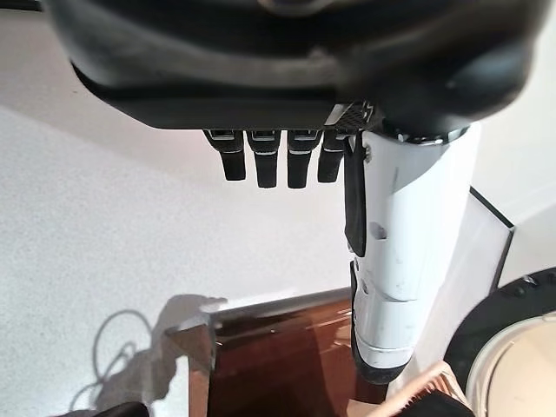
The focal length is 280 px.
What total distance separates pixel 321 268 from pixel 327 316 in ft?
1.432

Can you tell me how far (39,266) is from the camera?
499mm

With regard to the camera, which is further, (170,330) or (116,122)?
(116,122)

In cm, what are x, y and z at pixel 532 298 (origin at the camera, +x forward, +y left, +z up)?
(40.5, -35.8, -13.6)

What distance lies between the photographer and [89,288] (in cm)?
51.1

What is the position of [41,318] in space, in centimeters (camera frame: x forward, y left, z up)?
(46.1, 40.3, -18.7)

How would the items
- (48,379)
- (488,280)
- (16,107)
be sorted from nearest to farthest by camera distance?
(48,379) → (16,107) → (488,280)

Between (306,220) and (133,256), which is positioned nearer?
(133,256)

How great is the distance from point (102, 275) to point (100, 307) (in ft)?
0.194

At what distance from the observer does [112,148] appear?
68.9 cm

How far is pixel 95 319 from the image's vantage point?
0.491 meters

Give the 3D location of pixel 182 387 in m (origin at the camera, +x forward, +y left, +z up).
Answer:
(0.496, 0.181, -0.323)

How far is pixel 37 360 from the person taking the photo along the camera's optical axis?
0.433m

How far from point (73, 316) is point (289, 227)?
50.3 cm

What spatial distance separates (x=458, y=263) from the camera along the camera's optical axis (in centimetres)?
101.3

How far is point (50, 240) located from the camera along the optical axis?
0.529 metres

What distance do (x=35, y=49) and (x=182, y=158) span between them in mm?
492

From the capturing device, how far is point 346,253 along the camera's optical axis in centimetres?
82.8

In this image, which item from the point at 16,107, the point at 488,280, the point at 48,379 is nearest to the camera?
the point at 48,379

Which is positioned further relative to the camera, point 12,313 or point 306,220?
point 306,220

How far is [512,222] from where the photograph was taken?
1.367 metres

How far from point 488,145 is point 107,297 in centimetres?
143.3

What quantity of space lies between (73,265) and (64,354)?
152 millimetres
